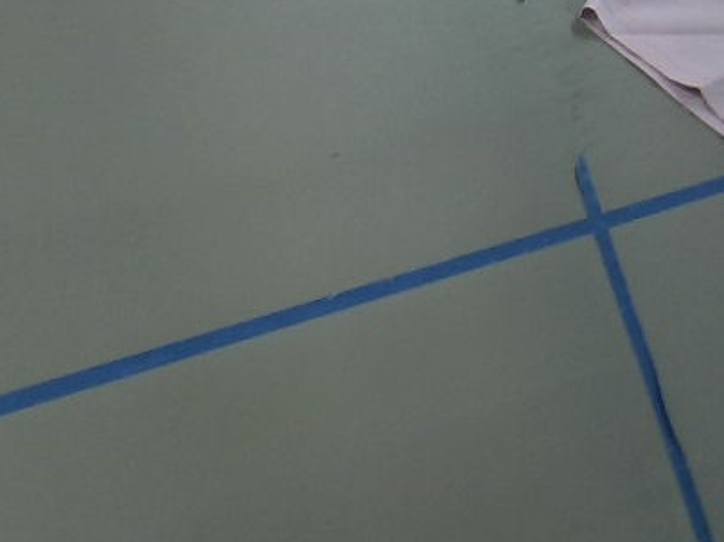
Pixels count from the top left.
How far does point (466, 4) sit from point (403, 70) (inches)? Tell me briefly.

Best guess: 2.4 in.

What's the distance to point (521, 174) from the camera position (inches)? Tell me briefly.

Its depth is about 19.4 in.

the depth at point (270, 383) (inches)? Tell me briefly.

Point (270, 383) sits about 17.7 in away.

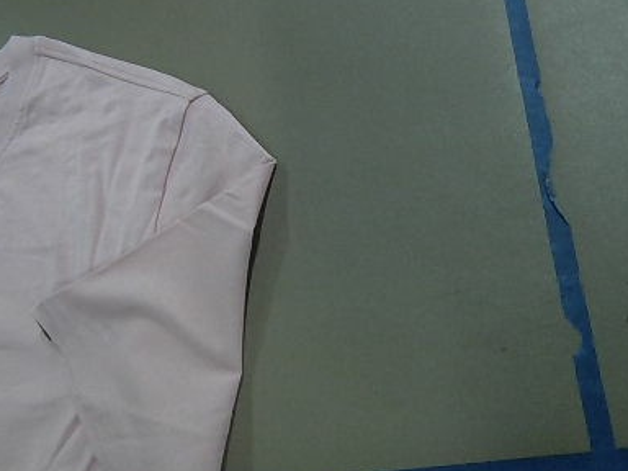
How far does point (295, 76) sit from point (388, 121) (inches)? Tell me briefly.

Best guess: 2.5 in.

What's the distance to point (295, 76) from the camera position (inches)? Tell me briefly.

Its depth is about 16.4 in.

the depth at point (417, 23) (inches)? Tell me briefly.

Point (417, 23) sits about 15.7 in away.

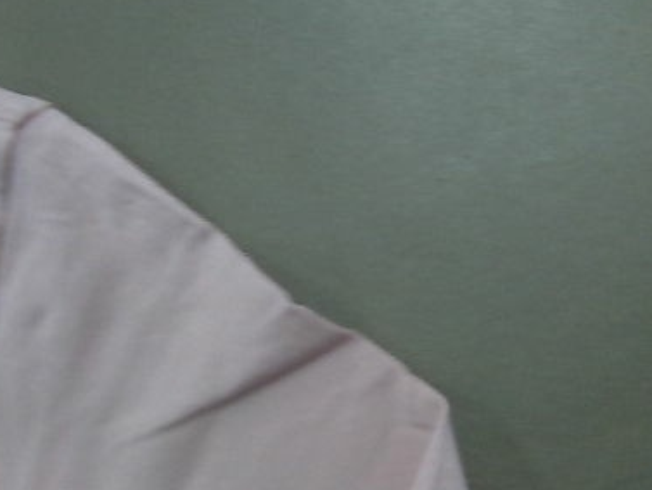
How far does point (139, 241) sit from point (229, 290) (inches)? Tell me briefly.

Best guess: 1.1 in.

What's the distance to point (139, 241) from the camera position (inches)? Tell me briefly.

Its depth is about 8.5 in.

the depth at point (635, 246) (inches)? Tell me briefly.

Point (635, 246) sits about 7.7 in away.

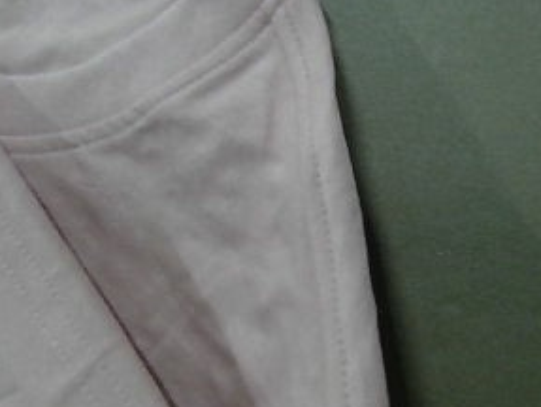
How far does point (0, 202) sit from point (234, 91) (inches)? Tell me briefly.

Best guess: 2.6 in.

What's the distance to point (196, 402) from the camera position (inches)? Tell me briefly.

Its depth is about 8.1 in.

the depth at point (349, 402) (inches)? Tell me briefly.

Point (349, 402) sits about 7.0 in away.

